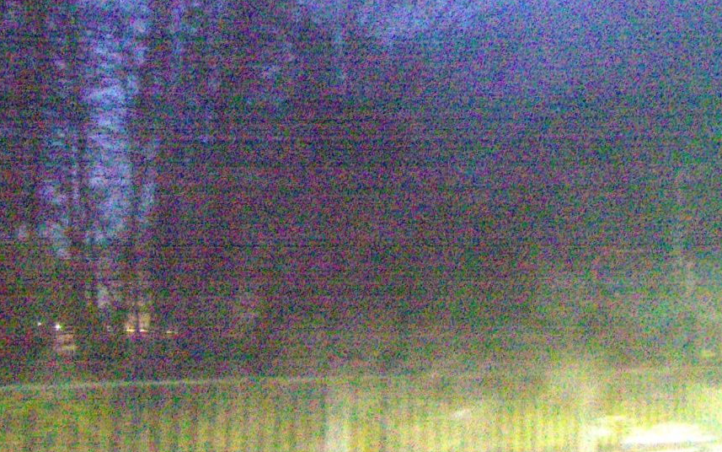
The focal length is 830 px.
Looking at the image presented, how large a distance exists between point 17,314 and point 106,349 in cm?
380

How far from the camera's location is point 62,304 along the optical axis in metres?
11.6

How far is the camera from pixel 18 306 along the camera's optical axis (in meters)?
11.8

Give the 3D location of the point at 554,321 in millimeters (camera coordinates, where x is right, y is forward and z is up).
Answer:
(4470, 19523, -2159)

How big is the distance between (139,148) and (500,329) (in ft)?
28.8

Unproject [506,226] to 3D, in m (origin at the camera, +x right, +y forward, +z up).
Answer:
(3.96, 23.12, -0.05)

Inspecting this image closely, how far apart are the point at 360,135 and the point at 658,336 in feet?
28.2

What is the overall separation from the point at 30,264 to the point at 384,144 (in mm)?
7417

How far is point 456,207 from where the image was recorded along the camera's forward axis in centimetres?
1618

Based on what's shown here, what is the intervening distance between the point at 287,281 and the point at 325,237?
10.2 feet

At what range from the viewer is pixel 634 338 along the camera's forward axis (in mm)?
18925

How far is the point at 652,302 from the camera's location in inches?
764

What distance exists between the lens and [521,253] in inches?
1074

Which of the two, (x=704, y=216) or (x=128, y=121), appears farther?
(x=704, y=216)

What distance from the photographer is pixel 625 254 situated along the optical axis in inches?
2346

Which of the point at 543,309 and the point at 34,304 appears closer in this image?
the point at 34,304

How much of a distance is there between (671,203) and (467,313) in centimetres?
1231

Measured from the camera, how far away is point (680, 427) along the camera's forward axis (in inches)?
442

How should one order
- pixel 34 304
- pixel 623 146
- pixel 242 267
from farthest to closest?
1. pixel 623 146
2. pixel 242 267
3. pixel 34 304

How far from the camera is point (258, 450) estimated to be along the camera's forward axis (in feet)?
46.7

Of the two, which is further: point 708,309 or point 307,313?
point 307,313

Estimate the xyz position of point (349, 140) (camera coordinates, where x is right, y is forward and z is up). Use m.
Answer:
(-0.25, 15.41, 1.49)

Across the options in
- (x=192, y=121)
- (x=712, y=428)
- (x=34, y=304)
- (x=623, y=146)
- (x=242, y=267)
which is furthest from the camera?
(x=623, y=146)
